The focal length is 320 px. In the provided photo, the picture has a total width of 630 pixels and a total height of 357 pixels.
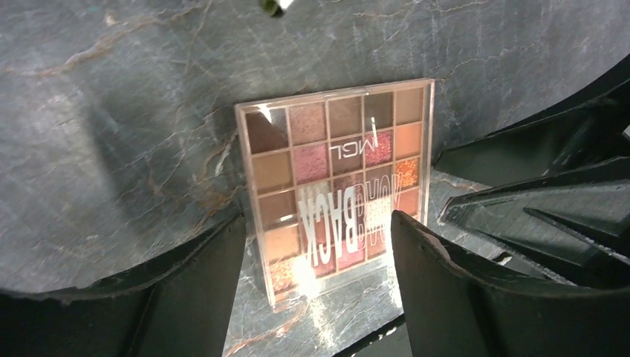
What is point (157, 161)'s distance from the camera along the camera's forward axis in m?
0.129

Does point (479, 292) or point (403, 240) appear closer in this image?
point (479, 292)

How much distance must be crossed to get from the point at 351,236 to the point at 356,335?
3.28 inches

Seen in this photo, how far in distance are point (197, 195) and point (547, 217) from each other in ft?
0.508

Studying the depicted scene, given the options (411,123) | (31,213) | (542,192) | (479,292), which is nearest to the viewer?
(479,292)

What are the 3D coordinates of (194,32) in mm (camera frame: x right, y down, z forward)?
(-47, -55, 120)

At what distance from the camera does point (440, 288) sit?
0.089 metres

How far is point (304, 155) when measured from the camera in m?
0.153

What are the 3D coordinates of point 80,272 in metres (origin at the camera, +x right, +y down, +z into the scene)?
(-0.097, 0.038, 0.129)

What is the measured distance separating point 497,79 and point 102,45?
207 millimetres

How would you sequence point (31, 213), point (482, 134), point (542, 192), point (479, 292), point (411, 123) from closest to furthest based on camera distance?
point (479, 292), point (31, 213), point (542, 192), point (411, 123), point (482, 134)

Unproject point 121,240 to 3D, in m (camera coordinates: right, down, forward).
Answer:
(-0.082, 0.025, 0.132)

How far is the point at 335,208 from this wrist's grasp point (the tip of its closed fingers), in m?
0.021

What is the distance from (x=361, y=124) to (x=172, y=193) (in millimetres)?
92

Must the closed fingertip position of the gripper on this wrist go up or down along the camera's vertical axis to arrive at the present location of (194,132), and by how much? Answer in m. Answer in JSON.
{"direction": "up", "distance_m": 0.038}

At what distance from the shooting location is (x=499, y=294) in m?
0.060

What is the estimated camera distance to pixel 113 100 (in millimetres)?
116

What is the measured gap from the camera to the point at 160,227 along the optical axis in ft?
0.450

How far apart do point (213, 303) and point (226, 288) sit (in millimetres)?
14

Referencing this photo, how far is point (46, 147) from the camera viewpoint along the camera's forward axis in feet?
0.365

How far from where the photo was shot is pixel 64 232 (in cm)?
12.2

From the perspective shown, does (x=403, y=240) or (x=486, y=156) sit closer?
(x=403, y=240)

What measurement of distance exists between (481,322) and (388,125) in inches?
4.52

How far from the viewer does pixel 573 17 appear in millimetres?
213

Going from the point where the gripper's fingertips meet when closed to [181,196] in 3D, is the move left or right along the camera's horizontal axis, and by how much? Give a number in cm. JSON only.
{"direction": "left", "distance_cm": 5.7}

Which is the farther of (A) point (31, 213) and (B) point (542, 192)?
(B) point (542, 192)

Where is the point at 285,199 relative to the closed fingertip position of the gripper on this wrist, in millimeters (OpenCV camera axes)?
(-15, -9, 6)
